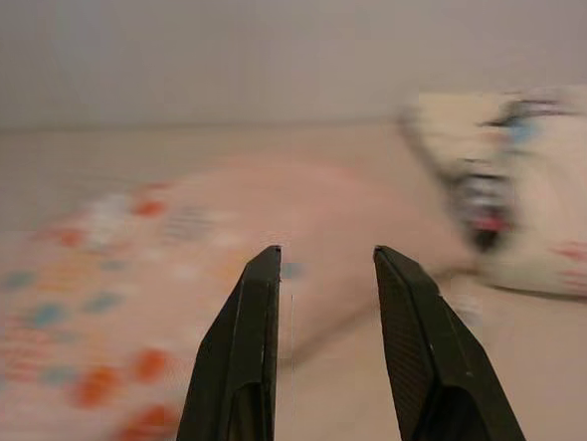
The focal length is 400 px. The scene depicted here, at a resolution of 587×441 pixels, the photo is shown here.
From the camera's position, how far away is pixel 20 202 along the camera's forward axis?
31.68 inches

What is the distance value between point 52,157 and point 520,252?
0.951 meters

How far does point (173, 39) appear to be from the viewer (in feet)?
2.943

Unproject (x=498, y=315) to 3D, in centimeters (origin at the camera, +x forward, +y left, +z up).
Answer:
(50.5, -25.6, -11.8)

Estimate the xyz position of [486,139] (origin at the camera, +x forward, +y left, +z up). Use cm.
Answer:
(78.7, -37.8, 15.8)

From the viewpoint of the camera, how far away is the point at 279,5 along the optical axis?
86.1 centimetres

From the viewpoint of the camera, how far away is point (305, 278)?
16.84 inches

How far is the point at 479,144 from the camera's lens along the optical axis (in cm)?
76.9

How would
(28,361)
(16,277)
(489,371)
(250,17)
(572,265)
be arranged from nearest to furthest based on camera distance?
(489,371) → (28,361) → (16,277) → (572,265) → (250,17)

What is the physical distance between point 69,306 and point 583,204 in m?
0.616

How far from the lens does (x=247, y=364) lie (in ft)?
0.228

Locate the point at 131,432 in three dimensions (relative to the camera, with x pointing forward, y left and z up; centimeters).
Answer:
(33.6, 13.4, -17.5)

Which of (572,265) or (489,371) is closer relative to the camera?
(489,371)

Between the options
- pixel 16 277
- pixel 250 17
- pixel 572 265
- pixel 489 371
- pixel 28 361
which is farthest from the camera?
pixel 250 17

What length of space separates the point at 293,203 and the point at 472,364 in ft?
1.352

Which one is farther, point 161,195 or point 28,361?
point 161,195

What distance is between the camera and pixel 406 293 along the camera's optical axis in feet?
0.278

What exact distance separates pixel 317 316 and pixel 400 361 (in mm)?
352

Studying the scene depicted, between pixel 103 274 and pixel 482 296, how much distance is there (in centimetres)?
45.6

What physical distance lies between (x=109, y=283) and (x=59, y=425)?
0.125m

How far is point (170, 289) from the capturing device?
0.391 metres

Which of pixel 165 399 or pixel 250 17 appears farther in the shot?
pixel 250 17

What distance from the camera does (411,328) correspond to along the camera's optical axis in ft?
0.260
